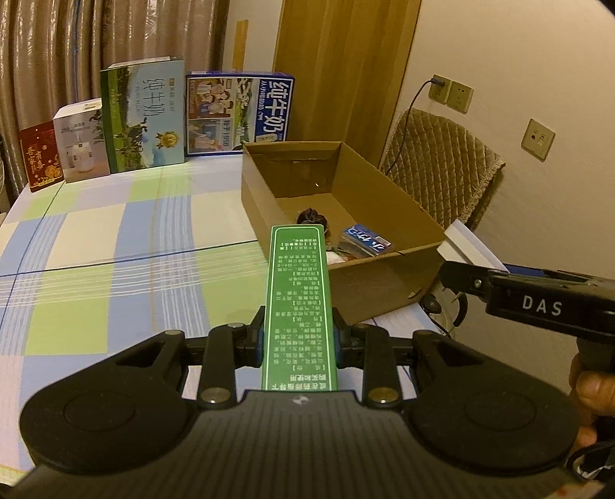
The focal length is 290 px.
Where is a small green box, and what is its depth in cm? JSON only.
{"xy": [300, 349], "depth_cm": 11.1}
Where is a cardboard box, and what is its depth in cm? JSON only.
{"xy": [285, 177], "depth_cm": 57.6}
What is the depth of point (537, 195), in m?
0.565
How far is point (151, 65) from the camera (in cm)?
47.7
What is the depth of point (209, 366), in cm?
7.4
